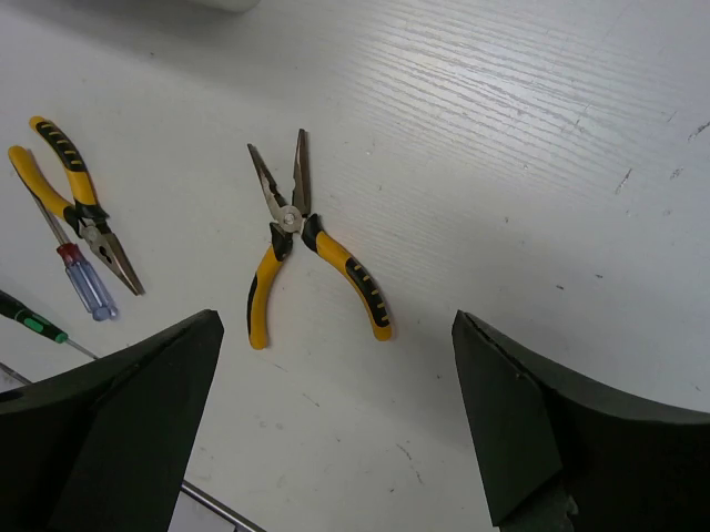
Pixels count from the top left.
Input: If this photo were flipped top-to-bottom, would the thin black-green screwdriver located at [13, 309] appear to the right or left of the pliers located at [294, 218]?
Output: left
Input: Copying the photo's arrangement of the thin black-green screwdriver located at [13, 309] and the pliers located at [294, 218] onto a shelf, which side would the pliers located at [294, 218] occupy, right or left?
Output: right
